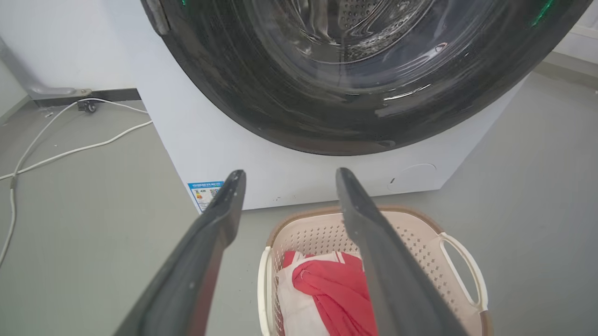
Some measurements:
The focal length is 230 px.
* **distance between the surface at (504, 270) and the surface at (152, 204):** 84.8 cm
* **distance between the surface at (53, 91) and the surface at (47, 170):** 39.7 cm
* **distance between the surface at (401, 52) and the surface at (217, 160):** 35.7 cm
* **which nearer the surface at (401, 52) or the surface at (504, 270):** the surface at (401, 52)
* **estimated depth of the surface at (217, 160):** 43.1 cm
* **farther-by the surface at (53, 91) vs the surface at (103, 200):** 25.2 cm
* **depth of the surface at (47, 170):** 69.3 cm
